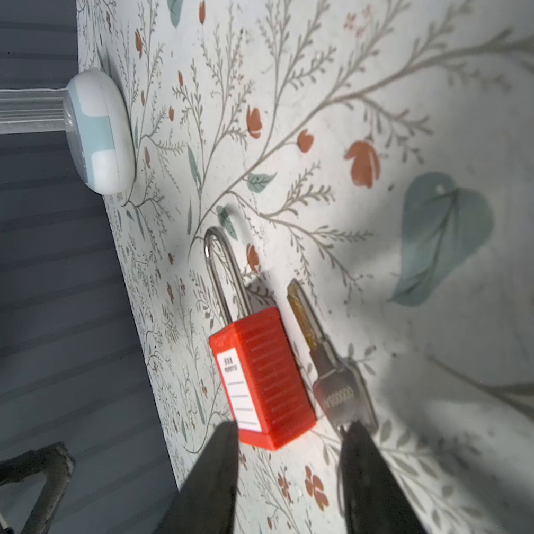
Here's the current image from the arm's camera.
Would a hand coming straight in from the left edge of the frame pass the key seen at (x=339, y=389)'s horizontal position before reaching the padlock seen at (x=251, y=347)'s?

no

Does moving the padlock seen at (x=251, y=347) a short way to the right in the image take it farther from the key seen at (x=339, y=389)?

no

